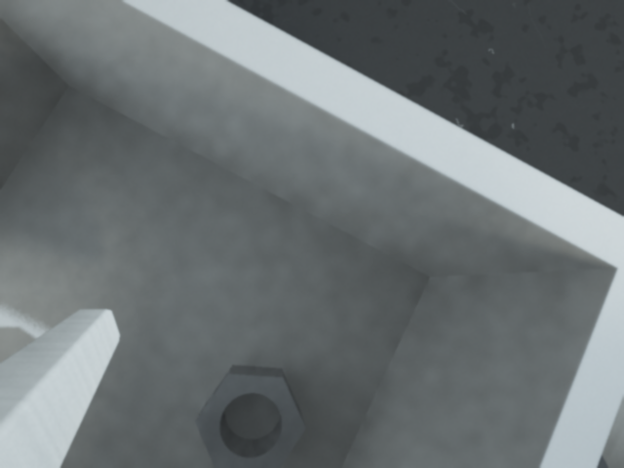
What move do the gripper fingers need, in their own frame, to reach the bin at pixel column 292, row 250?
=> Travel 1.0 centimeters to the left, 0.0 centimeters up and 3.3 centimeters forward.
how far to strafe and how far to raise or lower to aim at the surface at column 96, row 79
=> Jog 6.0 centimeters to the left and 5.1 centimeters up.
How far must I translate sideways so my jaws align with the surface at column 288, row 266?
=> Approximately 1.2 centimeters to the left.
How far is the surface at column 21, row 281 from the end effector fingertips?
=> Around 9.1 centimeters, I'd say.
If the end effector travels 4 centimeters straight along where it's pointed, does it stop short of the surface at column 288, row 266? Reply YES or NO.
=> NO
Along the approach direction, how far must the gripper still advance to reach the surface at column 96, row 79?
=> Close to 3.3 centimeters.
